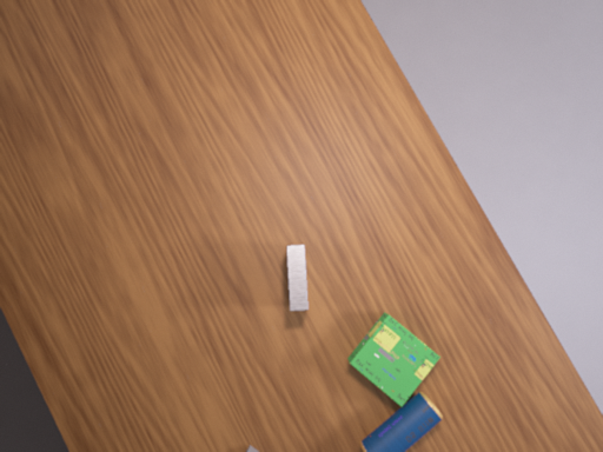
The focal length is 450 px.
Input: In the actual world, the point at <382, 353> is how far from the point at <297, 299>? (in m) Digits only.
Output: 0.168
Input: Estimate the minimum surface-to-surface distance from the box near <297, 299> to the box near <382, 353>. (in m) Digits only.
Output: 0.108
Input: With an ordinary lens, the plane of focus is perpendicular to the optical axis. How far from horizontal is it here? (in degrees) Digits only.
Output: 5
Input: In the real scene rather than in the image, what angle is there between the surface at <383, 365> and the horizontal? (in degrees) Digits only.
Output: 0
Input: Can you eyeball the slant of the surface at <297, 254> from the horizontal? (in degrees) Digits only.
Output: 0
